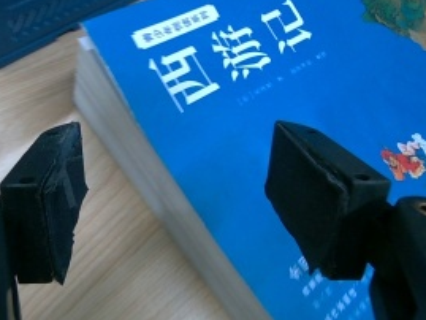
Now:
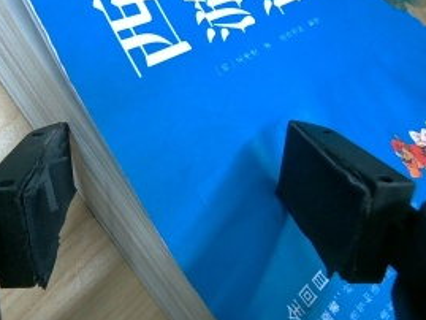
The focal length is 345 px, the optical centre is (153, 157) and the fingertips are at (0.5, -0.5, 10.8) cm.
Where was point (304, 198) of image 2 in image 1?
[289, 197]
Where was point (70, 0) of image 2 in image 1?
[134, 66]
